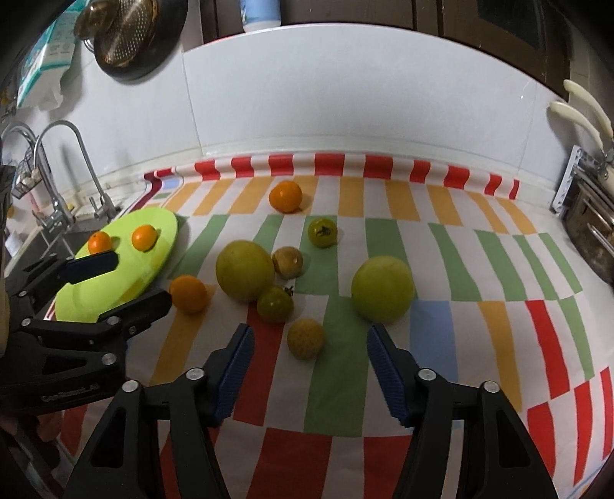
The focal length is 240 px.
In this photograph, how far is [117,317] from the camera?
92 millimetres

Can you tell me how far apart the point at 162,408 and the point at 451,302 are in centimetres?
21.5

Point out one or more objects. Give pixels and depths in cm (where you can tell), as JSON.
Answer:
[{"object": "lime green plate", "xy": [153, 226]}, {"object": "white tiled wall", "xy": [345, 96], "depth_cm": 27.5}]

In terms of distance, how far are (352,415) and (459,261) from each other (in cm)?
18.4

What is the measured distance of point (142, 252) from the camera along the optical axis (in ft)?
0.796

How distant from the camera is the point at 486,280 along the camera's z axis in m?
0.194

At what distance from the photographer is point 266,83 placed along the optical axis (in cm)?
27.0

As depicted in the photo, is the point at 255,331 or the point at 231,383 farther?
the point at 255,331

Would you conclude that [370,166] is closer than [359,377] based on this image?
No

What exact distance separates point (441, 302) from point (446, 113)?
28.8 centimetres

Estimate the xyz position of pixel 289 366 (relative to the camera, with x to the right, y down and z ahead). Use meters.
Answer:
(-0.014, 0.071, 0.154)

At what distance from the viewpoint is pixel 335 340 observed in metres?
0.167

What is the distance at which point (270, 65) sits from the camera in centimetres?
24.7

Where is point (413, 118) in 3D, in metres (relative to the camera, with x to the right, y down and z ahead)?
(0.154, -0.218, 0.281)

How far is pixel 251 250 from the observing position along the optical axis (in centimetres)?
17.5

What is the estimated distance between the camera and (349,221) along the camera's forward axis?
266mm

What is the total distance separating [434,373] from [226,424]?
0.131 m

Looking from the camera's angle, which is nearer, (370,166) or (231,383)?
(231,383)
